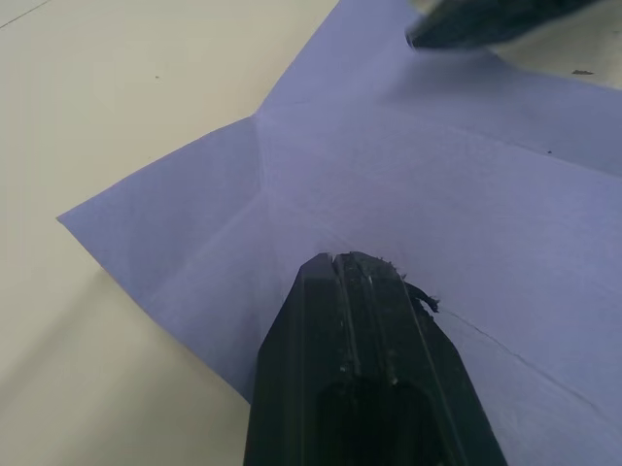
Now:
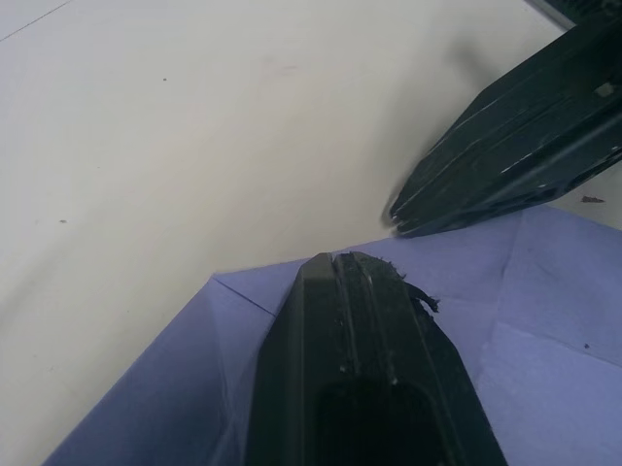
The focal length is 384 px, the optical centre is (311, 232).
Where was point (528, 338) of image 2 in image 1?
[507, 115]
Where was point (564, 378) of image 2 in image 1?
[530, 137]
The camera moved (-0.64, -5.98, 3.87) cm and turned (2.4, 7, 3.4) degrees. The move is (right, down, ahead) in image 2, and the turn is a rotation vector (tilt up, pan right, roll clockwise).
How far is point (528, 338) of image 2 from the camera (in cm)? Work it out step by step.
Match in image 1: (507, 115)
Lens distortion: small
With the camera's turn undone = (507, 115) rotated by (-2.4, -7, -3.4) degrees = (443, 128)
Shift in y = 128 - 338 = -210 px
Pixels from centre = 128 - 232 = -104 px
Depth = (focal length * move down - pixels from centre * move ahead) / shift = (384 * (-5.98) - (-104) * 3.87) / (-210) = (-2296.32 - (-402.48)) / (-210) = -1893.84 / (-210) = 9.0 cm
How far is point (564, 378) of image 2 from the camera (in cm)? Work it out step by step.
Match in image 1: (530, 137)
Lens distortion: small
With the camera's turn undone = (530, 137) rotated by (-2.4, -7, -3.4) degrees = (465, 148)
Shift in y = 148 - 378 = -230 px
Pixels from centre = 148 - 232 = -84 px
Depth = (focal length * move down - pixels from centre * move ahead) / shift = (384 * (-5.98) - (-84) * 3.87) / (-230) = (-2296.32 - (-325.08)) / (-230) = -1971.24 / (-230) = 8.6 cm
